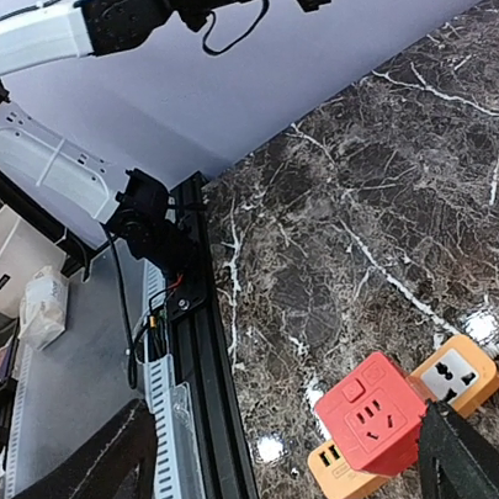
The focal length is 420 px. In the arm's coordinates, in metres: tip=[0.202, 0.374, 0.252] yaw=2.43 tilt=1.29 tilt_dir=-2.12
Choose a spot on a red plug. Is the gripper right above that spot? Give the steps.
Red plug: pixel (371, 413)
Going straight down, the gripper lands at: (460, 493)
Offset right in the picture ≈ -0.032 m
Offset up in the picture ≈ 0.052 m
Picture right, in the arm's axes = (cos(yaw), sin(yaw)) = (cos(2.43), sin(2.43)) = (-0.757, 0.653)
Picture up, in the arm's axes = (-sin(yaw), cos(yaw)) = (-0.653, -0.757)
Move = offset right × picture right + offset up × picture up = -0.032 × (-0.757, 0.653) + 0.052 × (-0.653, -0.757) = (-0.010, -0.060) m
Target = tip + move = (0.202, 0.374) + (-0.010, -0.060) = (0.192, 0.314) m
Length of the move = √((-0.010)² + (-0.060)²) = 0.061 m
Lined up (within 0.02 m)? 0.061 ≥ 0.02, so no
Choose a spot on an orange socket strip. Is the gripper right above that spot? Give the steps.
Orange socket strip: pixel (341, 483)
Going straight down, the gripper lands at: (460, 493)
Offset right in the picture ≈ -0.080 m
Offset up in the picture ≈ 0.019 m
Picture right, in the arm's axes = (cos(yaw), sin(yaw)) = (cos(2.43), sin(2.43)) = (-0.757, 0.653)
Picture up, in the arm's axes = (-sin(yaw), cos(yaw)) = (-0.653, -0.757)
Move = offset right × picture right + offset up × picture up = -0.080 × (-0.757, 0.653) + 0.019 × (-0.653, -0.757) = (0.048, -0.067) m
Target = tip + move = (0.202, 0.374) + (0.048, -0.067) = (0.250, 0.307) m
Length of the move = √(0.048² + (-0.067)²) = 0.082 m
Lined up (within 0.02 m)? 0.082 ≥ 0.02, so no
